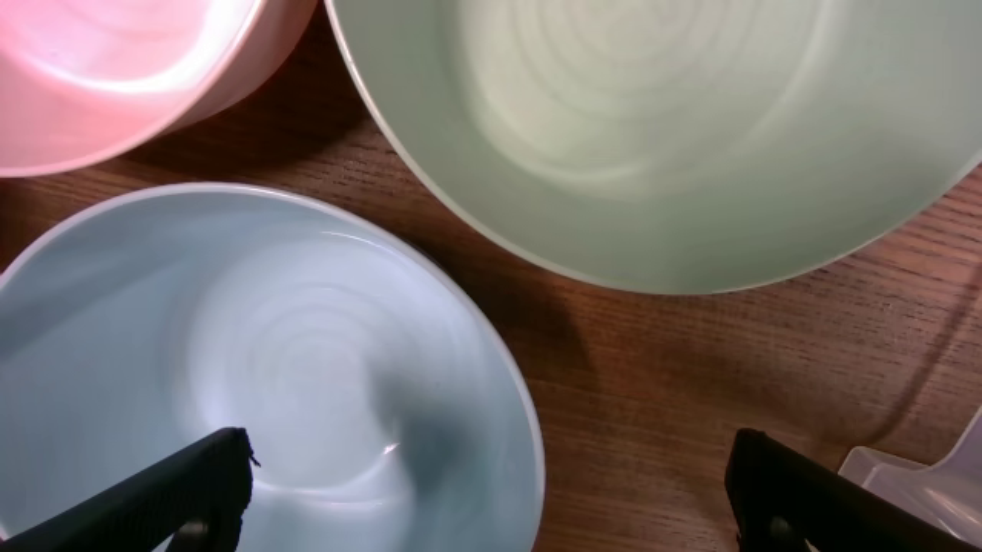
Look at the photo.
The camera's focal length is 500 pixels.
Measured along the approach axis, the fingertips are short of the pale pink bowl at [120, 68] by 7 cm.
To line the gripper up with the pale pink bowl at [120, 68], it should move 9 cm to the left and 6 cm up.
